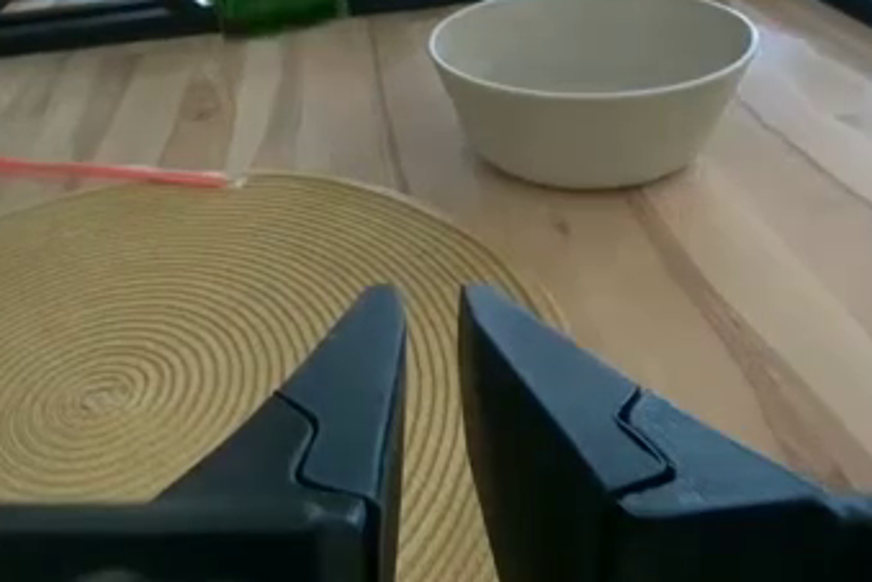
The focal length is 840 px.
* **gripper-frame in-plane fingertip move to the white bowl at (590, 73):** Right 13cm; down 6cm
